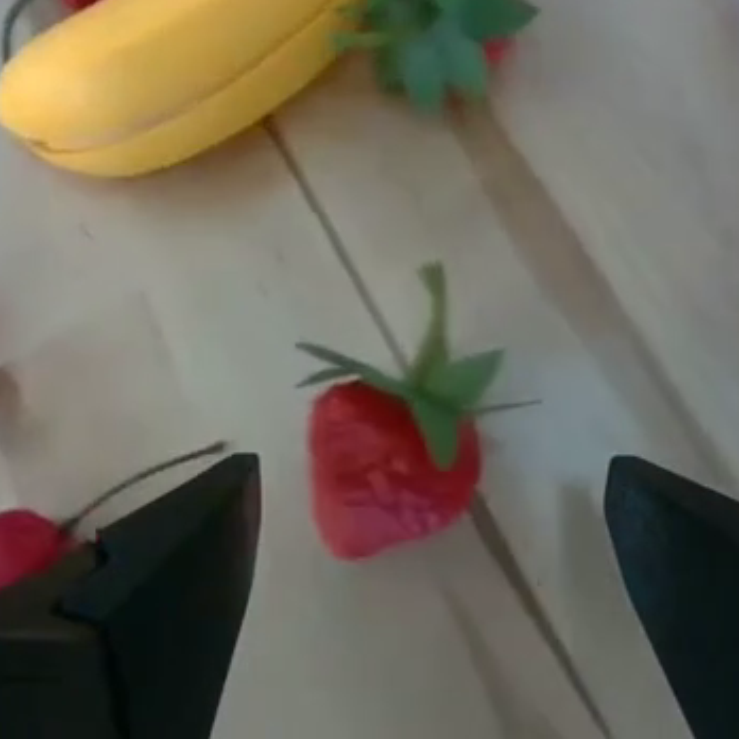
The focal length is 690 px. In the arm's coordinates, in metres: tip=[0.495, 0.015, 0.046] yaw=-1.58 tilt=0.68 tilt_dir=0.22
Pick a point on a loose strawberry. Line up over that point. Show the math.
Loose strawberry: pixel (393, 455)
Spot straight below the gripper: (439, 487)
Gap right in the picture ≈ -0.007 m
Gap up in the picture ≈ 0.005 m
Picture right, in the arm's axes = (cos(yaw), sin(yaw)) = (cos(-1.58), sin(-1.58)) = (-0.009, -1.000)
Picture up, in the arm's axes = (-sin(yaw), cos(yaw)) = (1.000, -0.009)
Move = gap right * picture right + gap up * picture up = -0.007 * (-0.009, -1.000) + 0.005 * (1.000, -0.009) = (0.005, 0.007) m
New position = tip + move = (0.495, 0.015) + (0.005, 0.007) = (0.500, 0.022) m
Distance to move = sqrt(0.005^2 + 0.007^2) = 0.009 m
Already lined up (within 0.02 m)? 0.009 < 0.02, so yes
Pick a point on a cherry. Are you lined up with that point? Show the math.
Cherry: pixel (11, 551)
Spot straight below the gripper: (439, 487)
Gap right in the picture ≈ -0.077 m
Gap up in the picture ≈ -0.010 m
Picture right, in the arm's axes = (cos(yaw), sin(yaw)) = (cos(-1.58), sin(-1.58)) = (-0.009, -1.000)
Picture up, in the arm's axes = (-sin(yaw), cos(yaw)) = (1.000, -0.009)
Move = gap right * picture right + gap up * picture up = -0.077 * (-0.009, -1.000) + (-0.010) * (1.000, -0.009) = (-0.009, 0.077) m
New position = tip + move = (0.495, 0.015) + (-0.009, 0.077) = (0.486, 0.092) m
Distance to move = sqrt((-0.009)^2 + 0.077^2) = 0.078 m
Lined up (within 0.02 m)? 0.078 >= 0.02, so no
